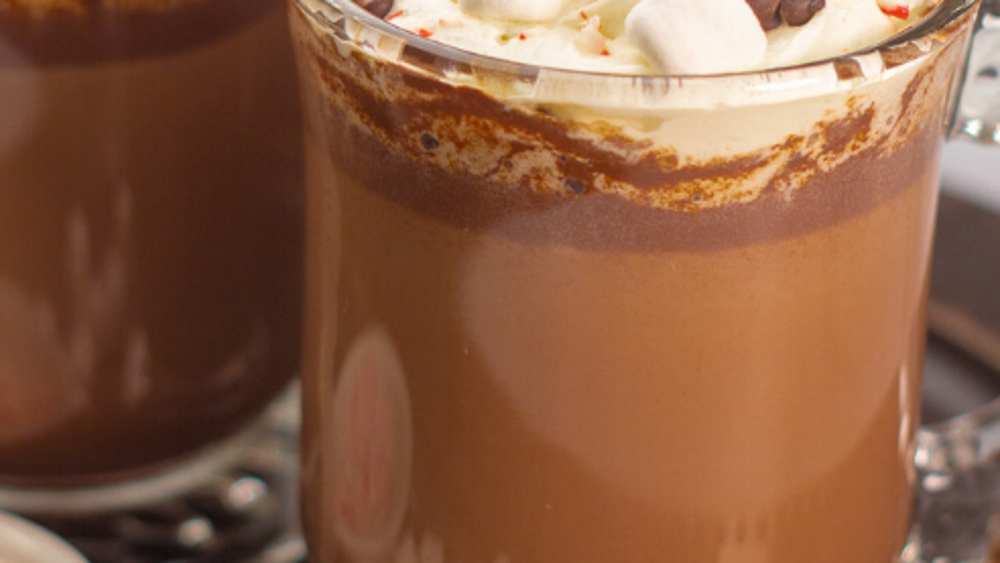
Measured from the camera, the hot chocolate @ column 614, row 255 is 34.5 centimeters away.
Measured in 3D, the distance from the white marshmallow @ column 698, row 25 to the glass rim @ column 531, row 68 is 1.8 centimeters.
